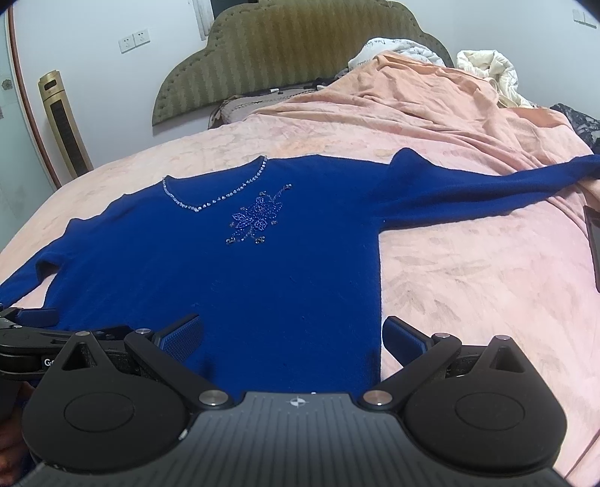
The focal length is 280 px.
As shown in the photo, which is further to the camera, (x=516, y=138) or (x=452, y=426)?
(x=516, y=138)

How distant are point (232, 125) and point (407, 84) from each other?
1.619 ft

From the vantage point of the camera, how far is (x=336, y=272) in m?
0.235

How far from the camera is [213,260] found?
27.1 cm

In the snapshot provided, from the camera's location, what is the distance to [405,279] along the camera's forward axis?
0.223 meters

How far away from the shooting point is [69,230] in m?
0.364

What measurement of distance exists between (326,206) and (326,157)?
0.126 meters

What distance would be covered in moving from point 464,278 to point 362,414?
8.04 inches

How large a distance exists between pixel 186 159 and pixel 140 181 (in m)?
0.114

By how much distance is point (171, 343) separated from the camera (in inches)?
3.71

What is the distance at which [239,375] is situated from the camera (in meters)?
0.178

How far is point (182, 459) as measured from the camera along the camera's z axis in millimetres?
37

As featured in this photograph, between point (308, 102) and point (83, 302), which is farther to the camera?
point (308, 102)

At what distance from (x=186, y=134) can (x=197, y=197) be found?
4.373 ft

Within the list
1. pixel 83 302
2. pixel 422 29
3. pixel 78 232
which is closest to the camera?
pixel 83 302

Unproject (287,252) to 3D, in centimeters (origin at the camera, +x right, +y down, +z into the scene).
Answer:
(-0.9, -0.1, 26.3)

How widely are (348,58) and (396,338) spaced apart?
1.787 meters

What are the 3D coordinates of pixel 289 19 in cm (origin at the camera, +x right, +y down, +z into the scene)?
(-4.4, -131.0, 115.9)

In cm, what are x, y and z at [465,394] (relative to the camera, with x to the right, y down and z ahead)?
(4.1, 3.4, 5.3)

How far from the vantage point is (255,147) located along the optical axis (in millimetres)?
520

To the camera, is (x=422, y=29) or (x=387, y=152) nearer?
(x=387, y=152)

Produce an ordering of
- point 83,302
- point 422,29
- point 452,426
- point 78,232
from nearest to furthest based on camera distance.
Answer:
point 452,426 < point 83,302 < point 78,232 < point 422,29

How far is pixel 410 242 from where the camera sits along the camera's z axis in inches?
10.01
